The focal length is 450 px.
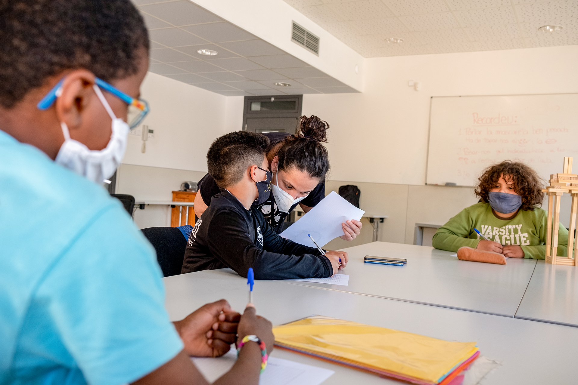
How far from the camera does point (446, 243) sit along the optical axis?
8.85 ft

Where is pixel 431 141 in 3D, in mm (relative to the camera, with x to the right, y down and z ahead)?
(1693, -607, 5316)

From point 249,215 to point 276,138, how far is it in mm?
701

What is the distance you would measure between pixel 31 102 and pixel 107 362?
27 centimetres

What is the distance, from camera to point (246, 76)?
5.46m

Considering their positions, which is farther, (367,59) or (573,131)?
(367,59)

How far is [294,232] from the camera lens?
2.00 metres

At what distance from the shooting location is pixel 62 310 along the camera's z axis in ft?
1.29

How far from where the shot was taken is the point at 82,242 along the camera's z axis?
1.30 ft

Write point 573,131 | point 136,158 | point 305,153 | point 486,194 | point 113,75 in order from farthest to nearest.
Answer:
point 136,158 > point 573,131 > point 486,194 > point 305,153 > point 113,75

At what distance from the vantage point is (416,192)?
17.9 ft

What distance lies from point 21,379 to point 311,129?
1.66 metres

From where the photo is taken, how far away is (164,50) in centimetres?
464

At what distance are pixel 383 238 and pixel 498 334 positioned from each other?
4801mm

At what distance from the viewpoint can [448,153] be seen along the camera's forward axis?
17.2 ft

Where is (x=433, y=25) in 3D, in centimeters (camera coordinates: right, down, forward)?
(144, -166, 443)

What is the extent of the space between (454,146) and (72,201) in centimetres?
527

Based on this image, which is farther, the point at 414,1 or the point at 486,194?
the point at 414,1

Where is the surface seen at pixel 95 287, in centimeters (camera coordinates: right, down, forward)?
(-17, 8, 40)

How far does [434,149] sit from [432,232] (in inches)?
39.9

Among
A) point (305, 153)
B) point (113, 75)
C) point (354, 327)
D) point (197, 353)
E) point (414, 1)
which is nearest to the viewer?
point (113, 75)

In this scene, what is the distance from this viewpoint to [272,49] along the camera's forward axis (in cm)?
428

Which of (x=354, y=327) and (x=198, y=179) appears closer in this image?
(x=354, y=327)
